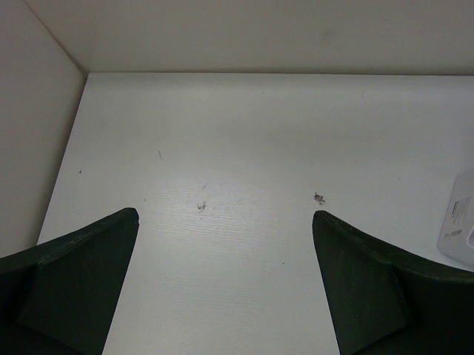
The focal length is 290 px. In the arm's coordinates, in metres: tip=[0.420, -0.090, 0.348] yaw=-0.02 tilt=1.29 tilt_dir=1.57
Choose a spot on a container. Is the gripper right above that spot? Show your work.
Container: pixel (463, 229)
Going straight down, the gripper lands at: (243, 275)
Gap right in the picture ~ 0.301 m
Gap up in the picture ~ 0.052 m
Picture right, in the arm's axes = (cos(yaw), sin(yaw)) = (cos(-0.02), sin(-0.02)) = (1.000, -0.020)
Picture up, in the arm's axes = (-sin(yaw), cos(yaw)) = (0.020, 1.000)
Move = gap right * picture right + gap up * picture up = 0.301 * (1.000, -0.020) + 0.052 * (0.020, 1.000) = (0.302, 0.046) m
New position = tip + move = (0.420, -0.090) + (0.302, 0.046) = (0.722, -0.044) m
Distance to move = sqrt(0.302**2 + 0.046**2) = 0.305 m
Lined up (within 0.02 m)? 0.305 >= 0.02, so no
